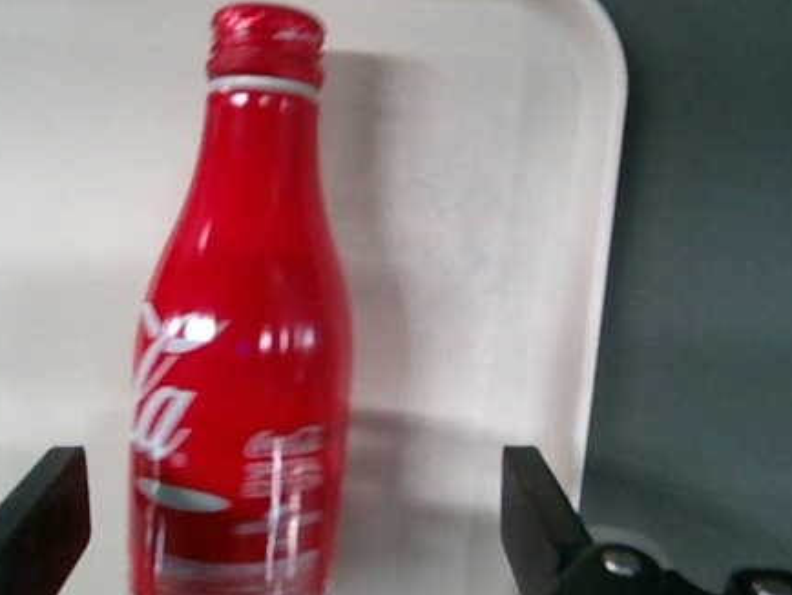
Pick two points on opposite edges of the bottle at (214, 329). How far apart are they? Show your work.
Actual span ≈ 4.9 cm
Edge pixels: (139, 326), (350, 336)
Span in the image = √((350 - 139)² + (336 - 326)²) = 211 px
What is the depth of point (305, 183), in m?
0.168
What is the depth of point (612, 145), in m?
0.181
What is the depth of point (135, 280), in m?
0.208
